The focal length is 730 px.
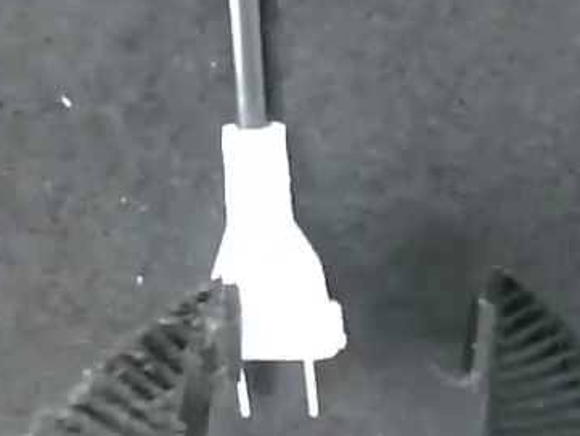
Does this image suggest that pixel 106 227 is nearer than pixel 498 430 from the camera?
No

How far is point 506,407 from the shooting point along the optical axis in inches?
3.64

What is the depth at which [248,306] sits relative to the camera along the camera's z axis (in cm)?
12.6

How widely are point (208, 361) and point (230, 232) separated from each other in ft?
0.087

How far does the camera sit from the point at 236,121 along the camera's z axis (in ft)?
0.389

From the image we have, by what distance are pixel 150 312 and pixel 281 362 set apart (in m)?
0.027

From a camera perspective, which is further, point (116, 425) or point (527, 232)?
point (527, 232)

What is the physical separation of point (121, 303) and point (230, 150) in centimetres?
3.7

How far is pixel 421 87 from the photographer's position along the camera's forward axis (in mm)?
115

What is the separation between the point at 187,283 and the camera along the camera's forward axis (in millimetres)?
132

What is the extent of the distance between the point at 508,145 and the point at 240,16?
48 mm

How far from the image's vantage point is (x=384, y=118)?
11.7 cm

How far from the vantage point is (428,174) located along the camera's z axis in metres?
0.121

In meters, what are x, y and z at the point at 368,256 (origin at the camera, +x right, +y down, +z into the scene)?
(0.014, 0.007, 0.129)

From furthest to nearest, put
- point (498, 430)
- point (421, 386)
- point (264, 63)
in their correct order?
point (421, 386) → point (264, 63) → point (498, 430)

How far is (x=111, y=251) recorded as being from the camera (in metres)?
0.130

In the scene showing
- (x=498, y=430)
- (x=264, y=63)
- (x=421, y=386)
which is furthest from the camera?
(x=421, y=386)

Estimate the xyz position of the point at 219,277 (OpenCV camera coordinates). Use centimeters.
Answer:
(-1.2, 1.0, 12.7)

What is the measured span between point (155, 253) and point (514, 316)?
0.202 feet

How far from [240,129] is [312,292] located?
32 millimetres

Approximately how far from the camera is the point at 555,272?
0.129m

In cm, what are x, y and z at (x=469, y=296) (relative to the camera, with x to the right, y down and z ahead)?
(3.3, 1.4, 13.2)

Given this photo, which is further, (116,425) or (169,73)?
(169,73)
